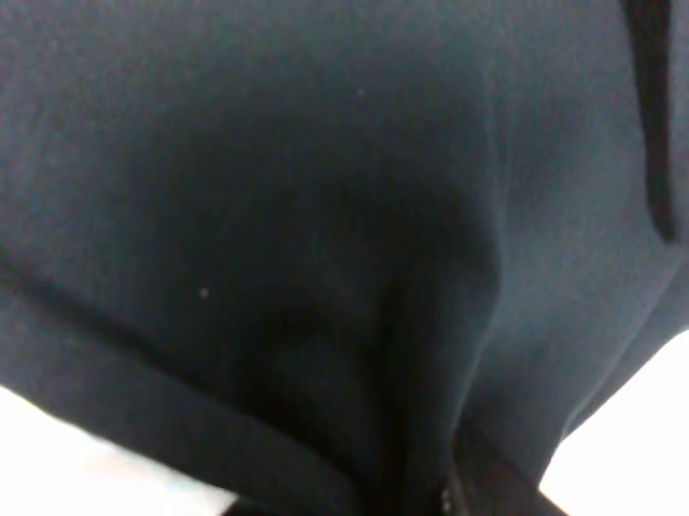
<question>camera to the surface at (x=659, y=387) distance pls
In cm, please. Leave out the unit.</question>
<answer>23.0</answer>
<question>Between the surface at (x=85, y=474) and the surface at (x=633, y=473), how much farther out is the latter, in cm? Leave out the unit.</question>
<answer>9.6</answer>
<question>the depth at the surface at (x=95, y=500), in cm? Leave out the unit.</question>
<answer>13.6</answer>
<question>Work out how far the surface at (x=641, y=482) is from the camera's viewpoint. In cm, please. Leave out the unit.</question>
<answer>23.3</answer>
<question>How far is the surface at (x=641, y=482) from the surface at (x=618, y=454), in cm? Leave out the unit.</question>
<answer>1.9</answer>
